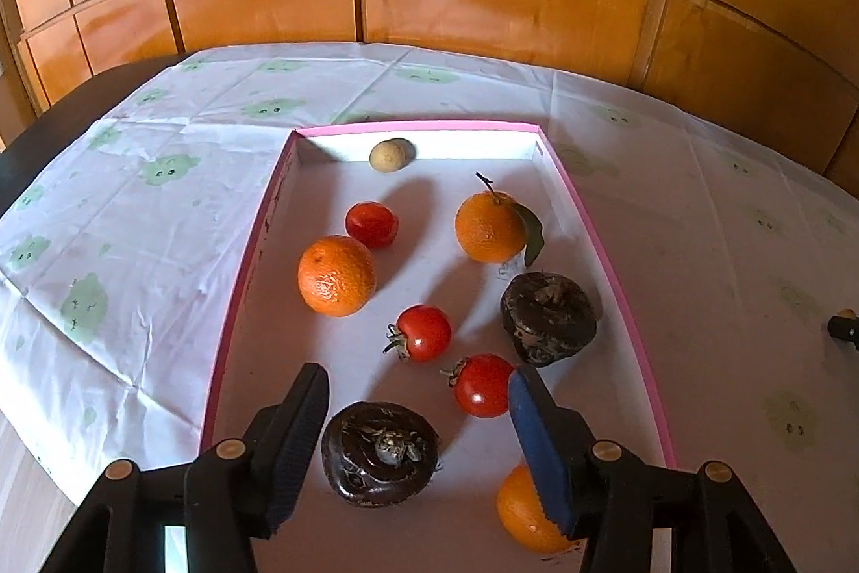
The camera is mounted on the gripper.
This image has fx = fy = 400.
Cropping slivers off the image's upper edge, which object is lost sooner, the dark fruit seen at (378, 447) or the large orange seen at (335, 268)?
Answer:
The large orange
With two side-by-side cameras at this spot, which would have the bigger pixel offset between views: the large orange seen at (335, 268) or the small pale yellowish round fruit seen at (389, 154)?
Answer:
The large orange
